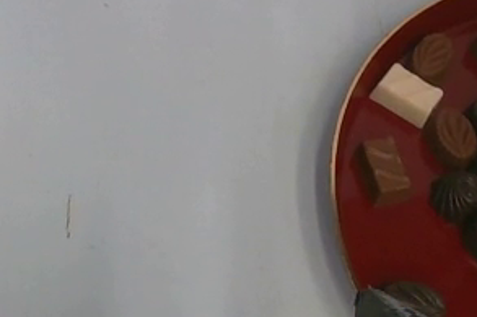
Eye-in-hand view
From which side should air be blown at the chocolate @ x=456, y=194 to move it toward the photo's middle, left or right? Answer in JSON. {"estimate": "right"}
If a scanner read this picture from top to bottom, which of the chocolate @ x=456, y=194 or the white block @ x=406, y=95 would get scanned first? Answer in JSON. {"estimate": "the white block"}
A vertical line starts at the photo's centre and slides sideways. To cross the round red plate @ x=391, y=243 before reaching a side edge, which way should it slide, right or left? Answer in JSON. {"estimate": "right"}
